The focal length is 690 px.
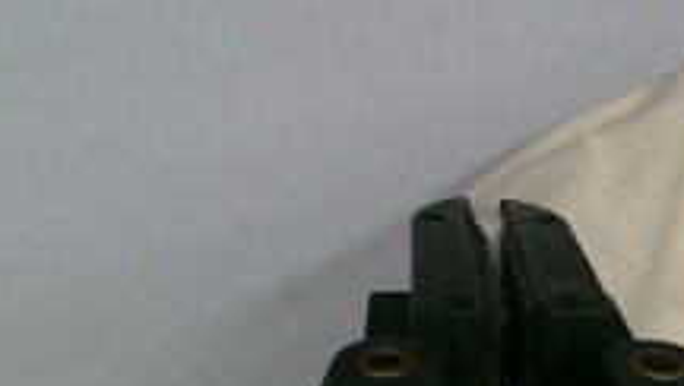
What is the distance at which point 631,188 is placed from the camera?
164mm

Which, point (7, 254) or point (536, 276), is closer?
point (536, 276)

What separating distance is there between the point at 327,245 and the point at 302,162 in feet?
0.081

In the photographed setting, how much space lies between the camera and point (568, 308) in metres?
0.078

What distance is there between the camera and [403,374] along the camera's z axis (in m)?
0.071

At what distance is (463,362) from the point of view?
0.080m

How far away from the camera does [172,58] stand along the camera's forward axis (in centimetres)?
20.1

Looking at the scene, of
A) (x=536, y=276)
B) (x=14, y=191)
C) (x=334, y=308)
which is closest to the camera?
(x=536, y=276)

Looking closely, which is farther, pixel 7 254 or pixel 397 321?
pixel 7 254

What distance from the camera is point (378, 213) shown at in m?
0.172

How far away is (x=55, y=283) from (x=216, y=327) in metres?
0.039

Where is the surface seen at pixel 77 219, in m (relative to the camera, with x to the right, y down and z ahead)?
(-0.062, 0.007, 0.174)

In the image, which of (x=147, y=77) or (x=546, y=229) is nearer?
(x=546, y=229)

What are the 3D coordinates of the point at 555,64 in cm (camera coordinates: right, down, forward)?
(6.2, -3.7, 19.6)

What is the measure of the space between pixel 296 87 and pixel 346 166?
0.029 m

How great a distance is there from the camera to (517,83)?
193 millimetres

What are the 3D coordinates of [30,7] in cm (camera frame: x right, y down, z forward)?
(-8.6, -5.1, 21.2)

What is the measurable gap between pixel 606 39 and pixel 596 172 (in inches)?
2.16

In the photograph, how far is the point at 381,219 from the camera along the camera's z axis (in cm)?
17.1

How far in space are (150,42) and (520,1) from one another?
0.356 feet

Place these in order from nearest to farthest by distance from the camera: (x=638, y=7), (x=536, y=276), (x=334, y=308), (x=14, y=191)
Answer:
(x=536, y=276) < (x=334, y=308) < (x=14, y=191) < (x=638, y=7)

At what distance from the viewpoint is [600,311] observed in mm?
77
